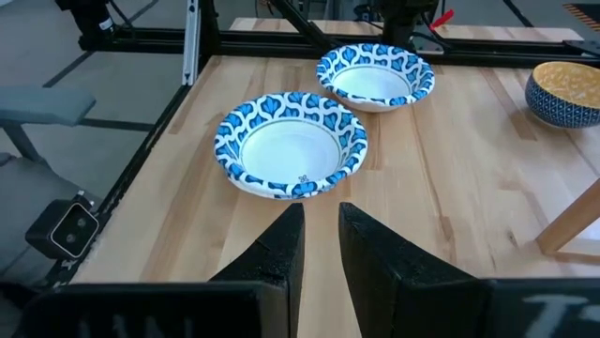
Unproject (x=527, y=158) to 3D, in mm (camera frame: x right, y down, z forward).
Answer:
(313, -15, 410)

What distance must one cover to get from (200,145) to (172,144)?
1.65 inches

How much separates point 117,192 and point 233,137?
0.524 feet

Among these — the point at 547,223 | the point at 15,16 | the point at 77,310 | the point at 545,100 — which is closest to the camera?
the point at 77,310

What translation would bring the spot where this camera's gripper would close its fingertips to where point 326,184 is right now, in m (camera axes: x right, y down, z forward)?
(0.021, -0.002, 0.217)

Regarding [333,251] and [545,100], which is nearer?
[333,251]

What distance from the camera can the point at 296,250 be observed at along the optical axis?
72mm

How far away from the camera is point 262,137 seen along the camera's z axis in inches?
17.02

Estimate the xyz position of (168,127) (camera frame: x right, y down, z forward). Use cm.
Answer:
(-19.7, -6.4, 46.6)

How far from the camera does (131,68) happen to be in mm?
2281

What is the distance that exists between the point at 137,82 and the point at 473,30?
2128 millimetres

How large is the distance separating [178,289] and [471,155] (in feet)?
1.500

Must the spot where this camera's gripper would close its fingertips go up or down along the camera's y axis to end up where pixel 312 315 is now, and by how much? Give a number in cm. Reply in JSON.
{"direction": "down", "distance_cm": 11.6}

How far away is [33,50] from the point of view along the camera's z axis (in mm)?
2529

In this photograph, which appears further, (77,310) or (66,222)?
(66,222)

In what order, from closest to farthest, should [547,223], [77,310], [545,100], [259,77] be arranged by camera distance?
1. [77,310]
2. [547,223]
3. [545,100]
4. [259,77]

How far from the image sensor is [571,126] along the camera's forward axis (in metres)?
0.420

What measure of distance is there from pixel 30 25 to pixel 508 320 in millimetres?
4041

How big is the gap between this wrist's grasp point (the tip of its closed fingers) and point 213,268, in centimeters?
23.9

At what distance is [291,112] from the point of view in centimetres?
44.7

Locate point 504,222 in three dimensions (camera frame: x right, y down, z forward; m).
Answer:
(0.236, 0.060, 0.343)

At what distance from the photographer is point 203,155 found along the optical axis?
1.388ft

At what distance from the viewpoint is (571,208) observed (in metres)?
0.279

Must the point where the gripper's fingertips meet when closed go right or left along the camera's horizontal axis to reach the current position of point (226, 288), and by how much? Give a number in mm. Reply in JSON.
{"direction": "left", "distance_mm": 18}

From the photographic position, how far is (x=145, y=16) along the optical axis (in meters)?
2.917

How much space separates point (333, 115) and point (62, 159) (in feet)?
5.764
